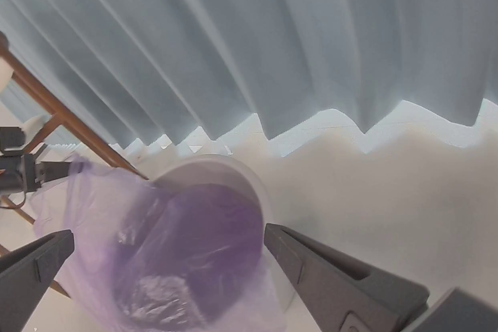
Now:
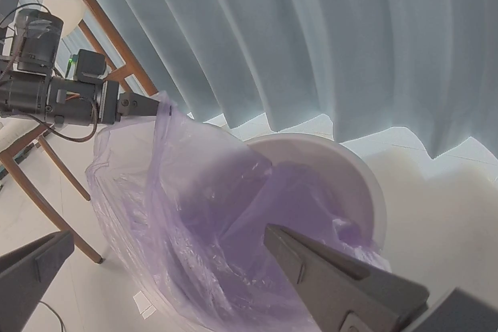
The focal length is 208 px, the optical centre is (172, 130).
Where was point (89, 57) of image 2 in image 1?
[8, 132]
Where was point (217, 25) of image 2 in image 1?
[137, 54]
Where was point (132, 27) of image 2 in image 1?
[64, 68]
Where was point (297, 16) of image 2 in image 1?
[204, 31]
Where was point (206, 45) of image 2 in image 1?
[131, 75]
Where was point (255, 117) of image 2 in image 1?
[194, 130]
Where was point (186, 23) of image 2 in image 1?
[107, 59]
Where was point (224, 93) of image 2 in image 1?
[160, 115]
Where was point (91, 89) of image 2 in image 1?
[15, 162]
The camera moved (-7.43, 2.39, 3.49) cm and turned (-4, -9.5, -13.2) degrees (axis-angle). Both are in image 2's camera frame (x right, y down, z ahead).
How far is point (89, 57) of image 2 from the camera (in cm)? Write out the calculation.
Same point in image 1: (8, 132)
Lens distortion: too large to triangulate
Estimated depth ≈ 23.6 cm
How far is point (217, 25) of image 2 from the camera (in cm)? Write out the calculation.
Same point in image 1: (137, 54)
Lens distortion: too large to triangulate
Estimated depth ≈ 54.4 cm
